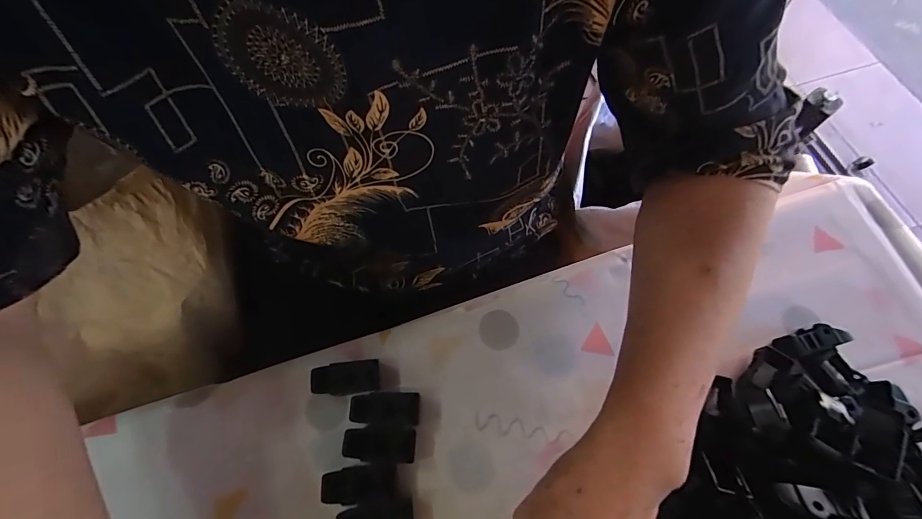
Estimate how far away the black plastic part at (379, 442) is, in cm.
29.7
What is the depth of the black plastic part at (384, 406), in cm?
30.7
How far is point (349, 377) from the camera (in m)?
0.303
